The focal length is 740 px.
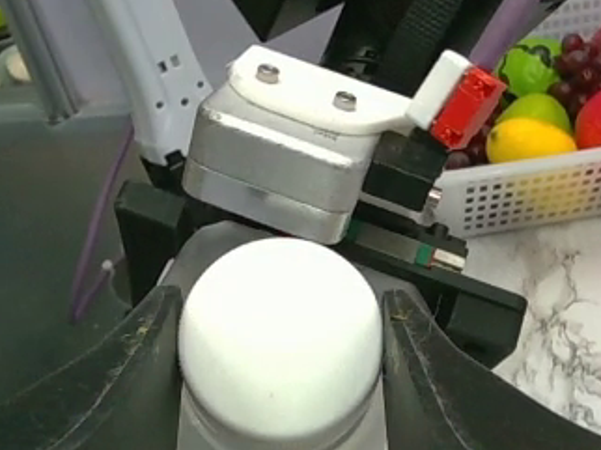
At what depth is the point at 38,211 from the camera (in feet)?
2.498

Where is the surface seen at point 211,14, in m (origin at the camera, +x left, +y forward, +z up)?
(0.098, 0.813, 0.235)

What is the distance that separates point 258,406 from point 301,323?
0.055ft

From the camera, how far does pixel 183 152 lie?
1.779ft

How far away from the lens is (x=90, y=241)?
0.645 m

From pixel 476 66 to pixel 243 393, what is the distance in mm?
88

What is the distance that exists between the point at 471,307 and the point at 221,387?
104 millimetres

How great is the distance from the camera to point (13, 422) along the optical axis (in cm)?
8.3

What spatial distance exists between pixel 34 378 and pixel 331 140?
50.9 centimetres

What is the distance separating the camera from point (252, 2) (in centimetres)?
28.6

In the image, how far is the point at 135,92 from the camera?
524 millimetres

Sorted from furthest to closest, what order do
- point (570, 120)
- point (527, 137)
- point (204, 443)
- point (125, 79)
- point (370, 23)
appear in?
point (570, 120) > point (527, 137) > point (125, 79) > point (370, 23) > point (204, 443)

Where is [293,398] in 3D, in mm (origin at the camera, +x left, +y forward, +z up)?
(1, 130, -31)

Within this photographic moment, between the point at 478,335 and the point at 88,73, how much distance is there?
2.483 feet

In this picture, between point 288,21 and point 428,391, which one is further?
point 288,21

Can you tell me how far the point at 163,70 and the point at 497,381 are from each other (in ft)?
1.504

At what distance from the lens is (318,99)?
0.570ft

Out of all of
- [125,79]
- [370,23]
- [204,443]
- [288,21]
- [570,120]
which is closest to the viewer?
[204,443]

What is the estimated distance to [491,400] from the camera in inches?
3.44

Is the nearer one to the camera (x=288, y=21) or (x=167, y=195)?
(x=167, y=195)

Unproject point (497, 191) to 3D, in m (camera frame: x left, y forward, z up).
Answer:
(-0.155, 0.572, 0.027)

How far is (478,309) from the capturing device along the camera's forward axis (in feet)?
0.697
